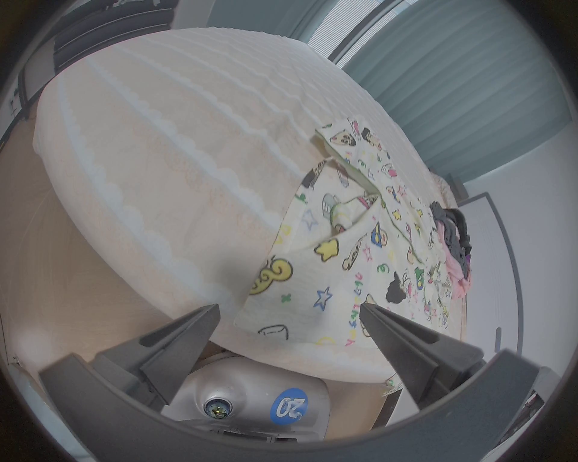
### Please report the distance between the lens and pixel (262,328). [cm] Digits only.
10.0

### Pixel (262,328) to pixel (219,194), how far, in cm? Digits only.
10.9

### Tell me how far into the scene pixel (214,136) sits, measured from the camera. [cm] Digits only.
13.5

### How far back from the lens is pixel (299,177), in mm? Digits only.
173

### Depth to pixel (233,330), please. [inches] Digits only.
3.9

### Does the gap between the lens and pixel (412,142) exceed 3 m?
no

